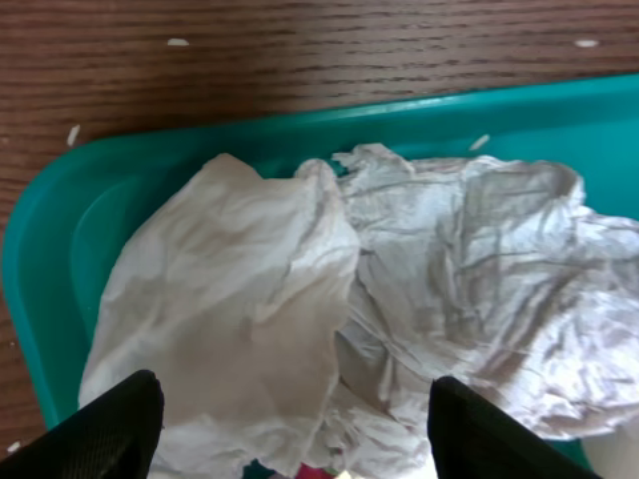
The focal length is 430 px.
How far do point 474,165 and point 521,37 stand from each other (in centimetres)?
5.1

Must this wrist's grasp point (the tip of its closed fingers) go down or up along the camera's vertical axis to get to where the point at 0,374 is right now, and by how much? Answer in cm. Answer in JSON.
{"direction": "down", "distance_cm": 1.9}

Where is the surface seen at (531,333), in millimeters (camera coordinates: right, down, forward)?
(50, 22, 105)

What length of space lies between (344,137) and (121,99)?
7.3cm

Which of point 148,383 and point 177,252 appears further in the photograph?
point 177,252

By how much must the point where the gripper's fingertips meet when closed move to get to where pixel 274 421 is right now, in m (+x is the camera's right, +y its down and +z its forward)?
(-0.005, 0.011, 0.012)

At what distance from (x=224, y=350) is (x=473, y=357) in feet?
0.215

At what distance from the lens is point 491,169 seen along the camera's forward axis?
0.386ft

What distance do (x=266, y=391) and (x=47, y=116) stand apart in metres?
0.113

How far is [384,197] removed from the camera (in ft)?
0.404

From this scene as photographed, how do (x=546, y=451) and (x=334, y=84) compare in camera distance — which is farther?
(x=334, y=84)

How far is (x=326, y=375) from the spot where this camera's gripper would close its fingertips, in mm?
18

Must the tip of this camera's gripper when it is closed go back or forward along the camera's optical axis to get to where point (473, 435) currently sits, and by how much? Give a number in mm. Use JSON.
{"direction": "back", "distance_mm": 20}

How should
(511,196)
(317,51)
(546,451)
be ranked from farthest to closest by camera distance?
1. (317,51)
2. (511,196)
3. (546,451)

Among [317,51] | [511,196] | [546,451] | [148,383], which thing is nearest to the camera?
[546,451]

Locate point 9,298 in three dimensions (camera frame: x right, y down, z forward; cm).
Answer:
(-10.0, 1.9, 13.4)

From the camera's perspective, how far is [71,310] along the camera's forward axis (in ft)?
0.487

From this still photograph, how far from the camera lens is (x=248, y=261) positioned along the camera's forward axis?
0.121 metres

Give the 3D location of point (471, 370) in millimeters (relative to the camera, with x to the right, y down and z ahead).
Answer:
(38, 33, 110)

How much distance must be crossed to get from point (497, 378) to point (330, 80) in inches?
3.86

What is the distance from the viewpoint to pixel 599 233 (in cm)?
10.5

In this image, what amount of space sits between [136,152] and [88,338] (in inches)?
2.97

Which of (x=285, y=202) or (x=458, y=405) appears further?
(x=285, y=202)

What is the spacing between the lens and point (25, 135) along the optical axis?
13.7cm

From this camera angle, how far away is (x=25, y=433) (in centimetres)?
16.9

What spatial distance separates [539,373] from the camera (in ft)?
0.344

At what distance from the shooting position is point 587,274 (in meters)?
0.104
